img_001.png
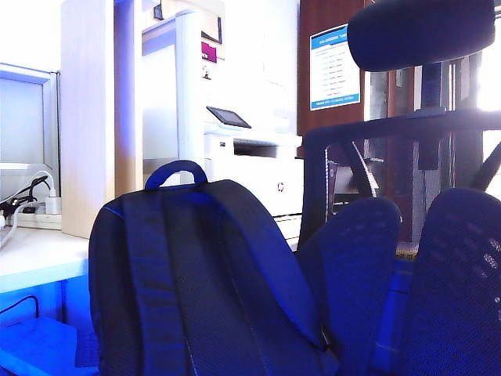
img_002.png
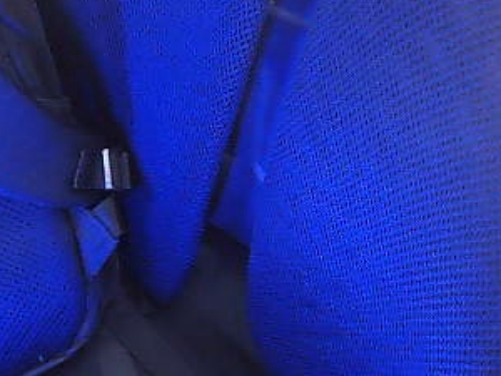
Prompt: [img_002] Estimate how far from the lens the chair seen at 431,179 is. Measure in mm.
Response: 329 mm

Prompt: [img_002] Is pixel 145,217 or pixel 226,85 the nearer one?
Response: pixel 226,85

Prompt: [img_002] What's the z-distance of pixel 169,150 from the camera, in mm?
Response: 487 mm

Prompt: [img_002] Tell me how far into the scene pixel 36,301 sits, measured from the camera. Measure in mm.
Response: 503 mm

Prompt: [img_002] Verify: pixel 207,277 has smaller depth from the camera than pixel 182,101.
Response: no

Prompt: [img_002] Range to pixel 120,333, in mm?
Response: 581 mm

